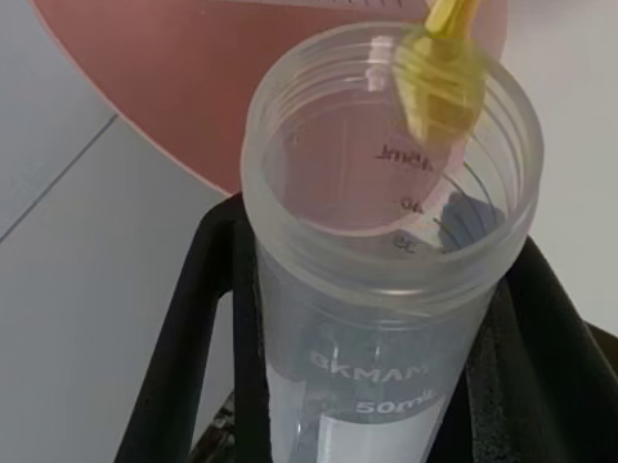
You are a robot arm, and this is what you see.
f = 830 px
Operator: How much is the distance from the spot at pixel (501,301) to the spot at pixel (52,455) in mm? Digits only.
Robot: 504
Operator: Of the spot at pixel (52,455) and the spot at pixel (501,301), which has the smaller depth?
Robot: spot at pixel (501,301)
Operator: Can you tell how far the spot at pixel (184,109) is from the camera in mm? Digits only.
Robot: 284
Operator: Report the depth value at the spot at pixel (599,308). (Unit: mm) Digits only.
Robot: 358
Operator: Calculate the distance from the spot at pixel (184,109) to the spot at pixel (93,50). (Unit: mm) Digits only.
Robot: 36
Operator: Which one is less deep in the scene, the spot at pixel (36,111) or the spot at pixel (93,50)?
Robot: spot at pixel (93,50)
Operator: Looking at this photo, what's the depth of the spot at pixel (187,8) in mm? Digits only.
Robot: 282
